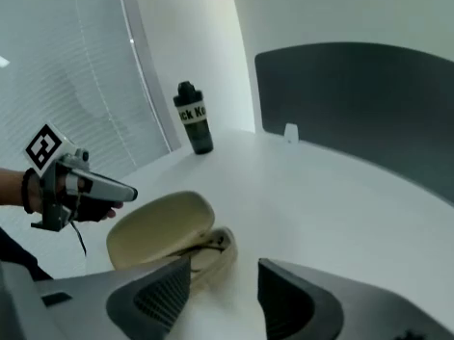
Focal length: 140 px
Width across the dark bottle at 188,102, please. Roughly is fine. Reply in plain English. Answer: 7 cm wide.
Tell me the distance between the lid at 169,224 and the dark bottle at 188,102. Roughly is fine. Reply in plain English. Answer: Just about 31 cm.
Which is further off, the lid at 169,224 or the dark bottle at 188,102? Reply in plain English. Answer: the dark bottle
